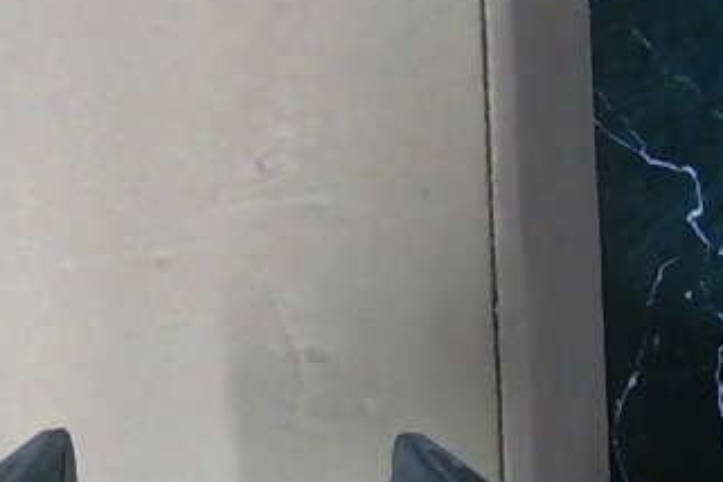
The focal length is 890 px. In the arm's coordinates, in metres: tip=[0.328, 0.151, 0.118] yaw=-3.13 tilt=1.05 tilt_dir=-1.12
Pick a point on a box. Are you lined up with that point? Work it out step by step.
Box: at (183, 113)
Spot straight below the gripper: (345, 434)
Offset right in the picture ≈ -0.038 m
Offset up in the picture ≈ 0.071 m
Picture right, in the arm's axes = (cos(yaw), sin(yaw)) = (cos(-3.13), sin(-3.13)) = (-1.000, -0.012)
Picture up, in the arm's axes = (-sin(yaw), cos(yaw)) = (0.012, -1.000)
Move = offset right * picture right + offset up * picture up = -0.038 * (-1.000, -0.012) + 0.071 * (0.012, -1.000) = (0.039, -0.071) m
Target = tip + move = (0.328, 0.151) + (0.039, -0.071) = (0.367, 0.080) m
Length of the move = sqrt(0.039^2 + (-0.071)^2) = 0.081 m
Lined up (within 0.02 m)? 0.081 >= 0.02, so no
